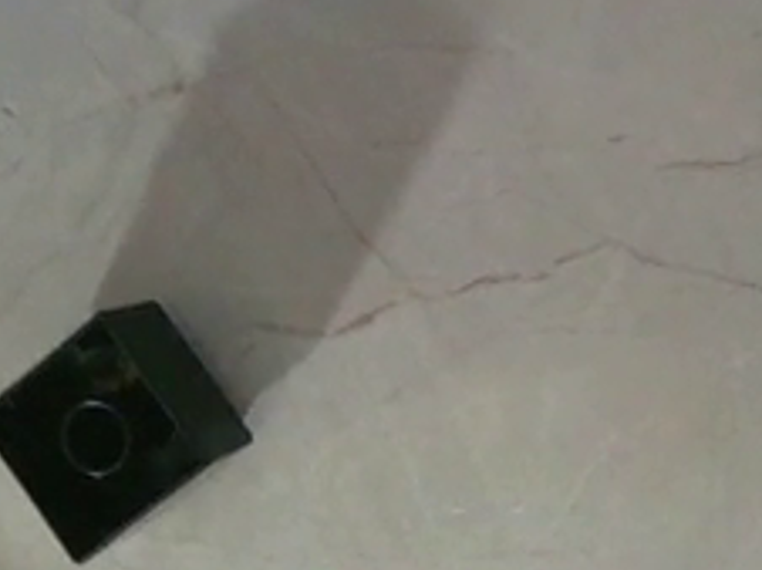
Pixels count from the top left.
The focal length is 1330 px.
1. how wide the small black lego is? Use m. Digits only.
0.035
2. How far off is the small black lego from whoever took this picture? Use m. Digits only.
0.221
